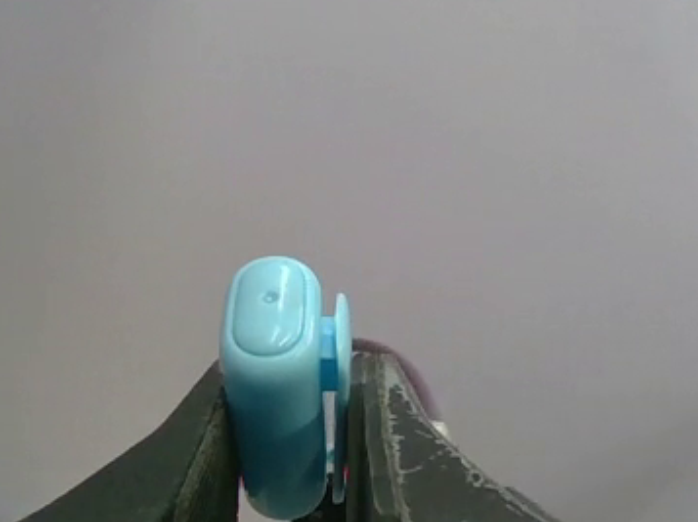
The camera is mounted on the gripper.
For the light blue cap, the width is 1.8 cm.
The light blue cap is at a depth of 11.4 cm.
